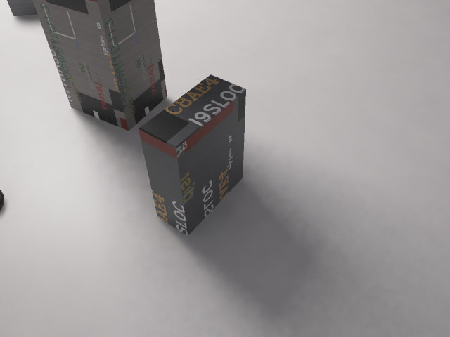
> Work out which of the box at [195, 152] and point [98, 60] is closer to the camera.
The box at [195, 152]
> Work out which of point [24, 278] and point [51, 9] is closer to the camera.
Point [24, 278]
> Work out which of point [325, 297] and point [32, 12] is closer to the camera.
Point [325, 297]
